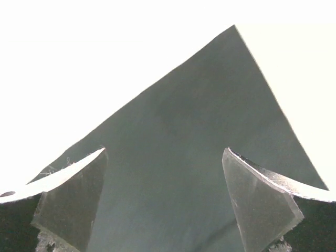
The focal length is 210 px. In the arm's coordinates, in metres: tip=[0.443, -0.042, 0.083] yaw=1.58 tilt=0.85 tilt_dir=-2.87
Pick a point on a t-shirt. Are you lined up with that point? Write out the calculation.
T-shirt: pixel (210, 105)
Going straight down, the gripper lands at: (183, 142)
Gap right in the picture ≈ 0.027 m
Gap up in the picture ≈ 0.039 m
Picture right, in the arm's axes = (cos(yaw), sin(yaw)) = (cos(1.58), sin(1.58)) = (-0.009, 1.000)
Picture up, in the arm's axes = (-sin(yaw), cos(yaw)) = (-1.000, -0.009)
Move = gap right * picture right + gap up * picture up = 0.027 * (-0.009, 1.000) + 0.039 * (-1.000, -0.009) = (-0.039, 0.027) m
Target = tip + move = (0.443, -0.042) + (-0.039, 0.027) = (0.404, -0.015) m
Length of the move = sqrt((-0.039)^2 + 0.027^2) = 0.047 m
Lined up (within 0.02 m)? 0.047 >= 0.02, so no
